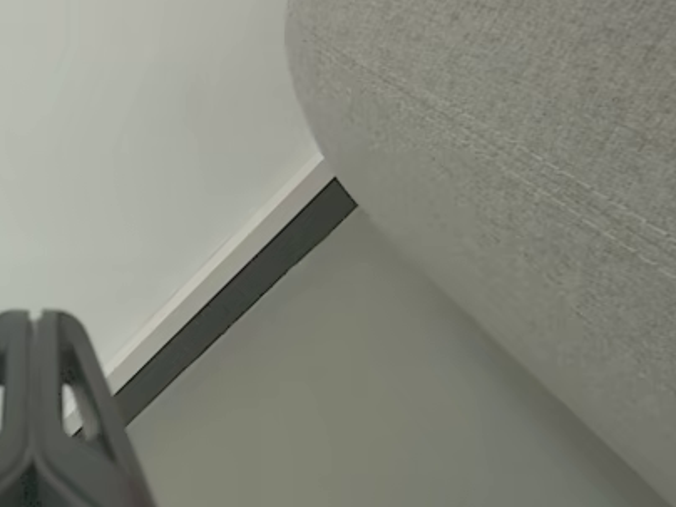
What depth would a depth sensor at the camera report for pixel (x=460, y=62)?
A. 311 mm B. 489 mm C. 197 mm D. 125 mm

A

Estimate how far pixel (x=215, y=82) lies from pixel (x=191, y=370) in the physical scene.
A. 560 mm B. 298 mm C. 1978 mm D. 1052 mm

B

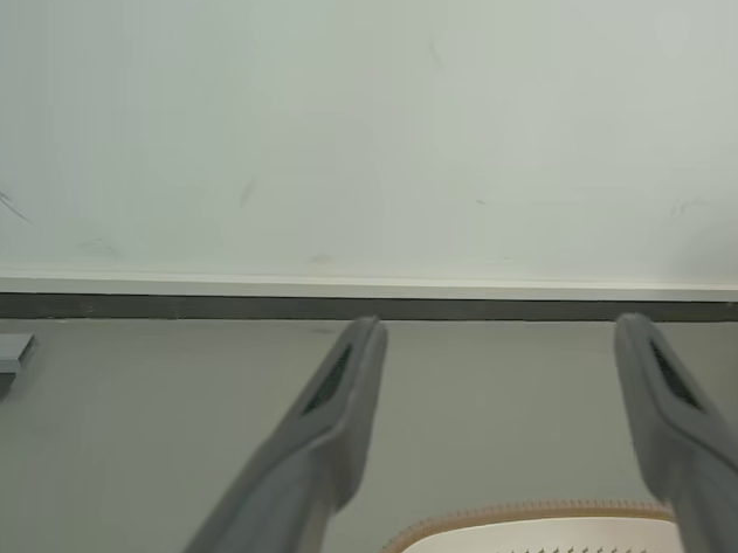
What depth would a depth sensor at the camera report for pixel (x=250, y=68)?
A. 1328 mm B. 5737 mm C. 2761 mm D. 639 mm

D

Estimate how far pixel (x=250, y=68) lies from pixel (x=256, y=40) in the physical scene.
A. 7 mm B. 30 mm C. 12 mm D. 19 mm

B

